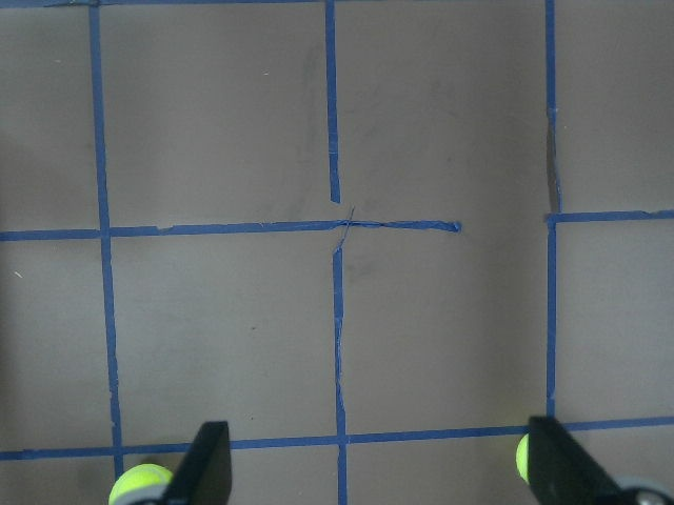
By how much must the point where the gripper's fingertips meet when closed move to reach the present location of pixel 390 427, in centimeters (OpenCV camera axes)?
(4.6, 13.6, 38.7)

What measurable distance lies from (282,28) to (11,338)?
43.7cm

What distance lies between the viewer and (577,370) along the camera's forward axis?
1.814ft

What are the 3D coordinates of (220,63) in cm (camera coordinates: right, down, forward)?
(-12.3, -19.9, 51.0)

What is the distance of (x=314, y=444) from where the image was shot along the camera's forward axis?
0.545 meters

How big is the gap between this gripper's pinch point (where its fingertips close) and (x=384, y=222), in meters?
0.383

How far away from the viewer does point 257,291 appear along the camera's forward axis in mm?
529

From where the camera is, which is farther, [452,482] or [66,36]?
[452,482]

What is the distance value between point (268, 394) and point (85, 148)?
0.324 metres

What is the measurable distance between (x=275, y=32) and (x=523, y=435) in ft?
1.707

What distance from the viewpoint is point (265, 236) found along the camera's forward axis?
0.525 meters

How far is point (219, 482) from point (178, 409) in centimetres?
43.9

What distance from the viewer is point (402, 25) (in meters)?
0.515

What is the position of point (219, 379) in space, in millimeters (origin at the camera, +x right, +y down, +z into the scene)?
(-130, 137, 534)

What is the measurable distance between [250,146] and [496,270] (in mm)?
300

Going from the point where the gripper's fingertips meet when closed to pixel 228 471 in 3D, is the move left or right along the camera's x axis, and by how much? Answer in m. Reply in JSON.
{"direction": "left", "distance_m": 0.045}

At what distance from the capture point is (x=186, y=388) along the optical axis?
20.98 inches

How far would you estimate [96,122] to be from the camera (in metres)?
0.508

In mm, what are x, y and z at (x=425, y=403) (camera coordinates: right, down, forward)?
(98, 167, 547)

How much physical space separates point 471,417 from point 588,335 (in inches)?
6.34

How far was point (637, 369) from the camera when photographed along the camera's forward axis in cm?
55.6

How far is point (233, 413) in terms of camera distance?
537 millimetres

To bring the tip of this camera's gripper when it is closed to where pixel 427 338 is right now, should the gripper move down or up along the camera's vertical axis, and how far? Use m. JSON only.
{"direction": "down", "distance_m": 0.035}

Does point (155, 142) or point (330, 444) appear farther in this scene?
point (330, 444)

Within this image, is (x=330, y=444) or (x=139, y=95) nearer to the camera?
(x=139, y=95)
